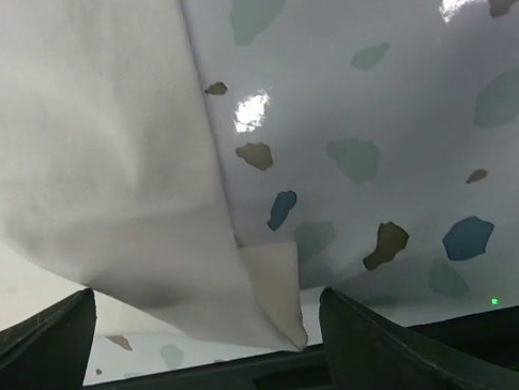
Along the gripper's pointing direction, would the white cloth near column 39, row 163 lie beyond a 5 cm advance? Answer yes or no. No.
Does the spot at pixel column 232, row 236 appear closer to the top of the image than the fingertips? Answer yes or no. Yes.
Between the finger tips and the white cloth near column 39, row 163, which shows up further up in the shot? The white cloth near column 39, row 163.
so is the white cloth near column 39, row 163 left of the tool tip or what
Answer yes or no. Yes.
